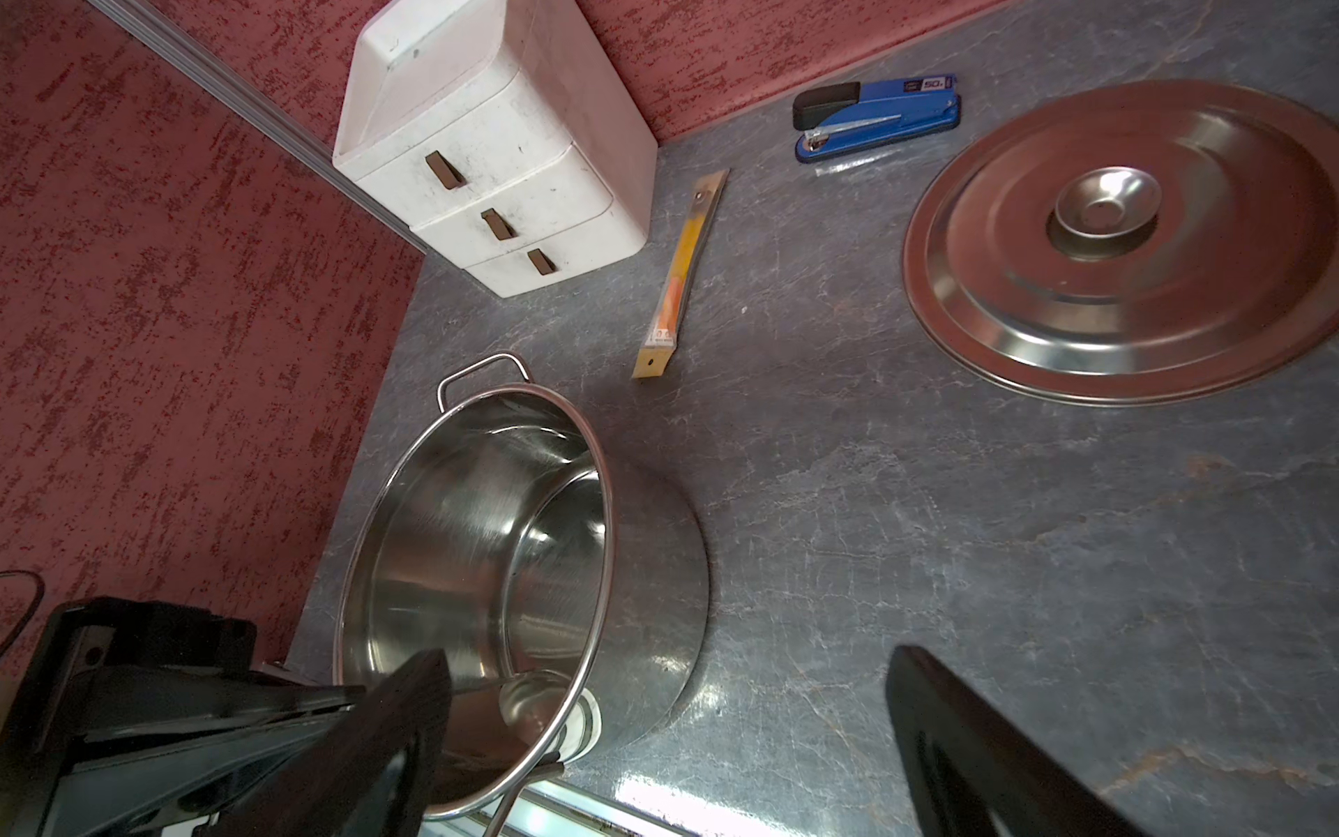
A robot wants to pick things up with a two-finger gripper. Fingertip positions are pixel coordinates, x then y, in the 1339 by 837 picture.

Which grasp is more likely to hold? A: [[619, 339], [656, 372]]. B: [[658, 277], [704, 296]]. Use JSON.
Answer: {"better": "B", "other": "finger_hits_object"}

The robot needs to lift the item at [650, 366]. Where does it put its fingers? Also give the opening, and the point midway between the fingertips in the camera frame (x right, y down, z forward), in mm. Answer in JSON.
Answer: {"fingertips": [[660, 269], [711, 279]], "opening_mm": 77, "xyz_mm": [27, -150, 545]}

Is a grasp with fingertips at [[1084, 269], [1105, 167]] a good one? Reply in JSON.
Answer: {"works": true}

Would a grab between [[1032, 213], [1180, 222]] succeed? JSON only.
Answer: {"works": true}

